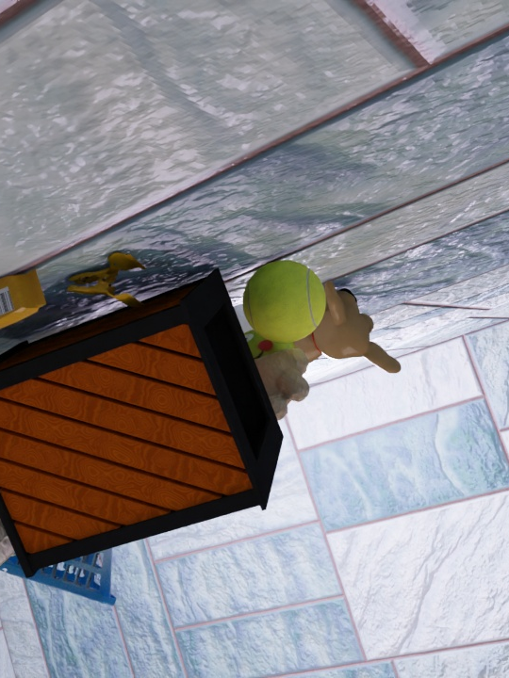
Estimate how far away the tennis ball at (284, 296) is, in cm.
68.4
